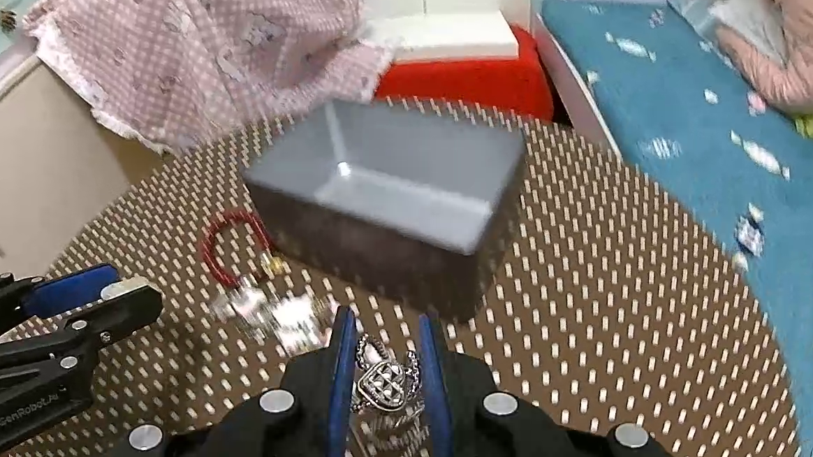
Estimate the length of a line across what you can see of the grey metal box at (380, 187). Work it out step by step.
Physical size: about 11.2 cm
Edge pixels: (353, 281), (404, 109)
Apparent size = sqrt((404 - 353)^2 + (281 - 109)^2) = 179 px
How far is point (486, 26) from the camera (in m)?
1.262
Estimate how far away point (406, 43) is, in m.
1.230
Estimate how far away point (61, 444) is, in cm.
18.8
